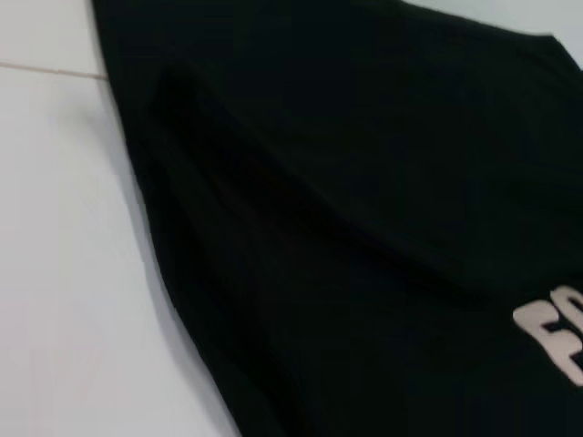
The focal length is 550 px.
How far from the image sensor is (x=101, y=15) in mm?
321

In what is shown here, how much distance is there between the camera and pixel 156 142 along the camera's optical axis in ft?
0.876

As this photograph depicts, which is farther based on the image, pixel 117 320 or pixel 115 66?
pixel 115 66

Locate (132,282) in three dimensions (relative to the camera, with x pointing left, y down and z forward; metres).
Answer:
(0.060, 0.024, 0.217)

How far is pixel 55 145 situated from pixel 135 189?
1.57 inches

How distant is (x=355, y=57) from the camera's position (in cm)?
40.6

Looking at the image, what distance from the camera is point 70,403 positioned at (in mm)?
179

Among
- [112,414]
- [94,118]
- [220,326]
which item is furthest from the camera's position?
[94,118]

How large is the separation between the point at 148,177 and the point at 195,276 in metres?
0.056

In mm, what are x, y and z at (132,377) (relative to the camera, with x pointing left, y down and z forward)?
(53, 54, 192)

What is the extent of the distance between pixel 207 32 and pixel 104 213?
0.558 ft

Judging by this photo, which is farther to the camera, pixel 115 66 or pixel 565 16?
pixel 565 16

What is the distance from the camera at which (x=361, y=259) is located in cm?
27.1

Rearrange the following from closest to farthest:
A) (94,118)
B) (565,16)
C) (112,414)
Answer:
(112,414), (94,118), (565,16)

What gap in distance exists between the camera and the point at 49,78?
275mm

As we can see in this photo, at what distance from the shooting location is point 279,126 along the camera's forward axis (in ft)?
1.045

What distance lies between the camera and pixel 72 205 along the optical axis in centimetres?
23.0

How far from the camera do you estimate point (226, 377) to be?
0.678 ft

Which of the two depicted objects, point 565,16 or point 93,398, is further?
point 565,16

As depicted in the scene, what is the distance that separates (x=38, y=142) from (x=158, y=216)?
0.204 ft

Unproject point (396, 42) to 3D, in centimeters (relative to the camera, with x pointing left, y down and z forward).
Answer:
(-8.9, -14.4, 44.8)

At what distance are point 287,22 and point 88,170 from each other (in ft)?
0.701
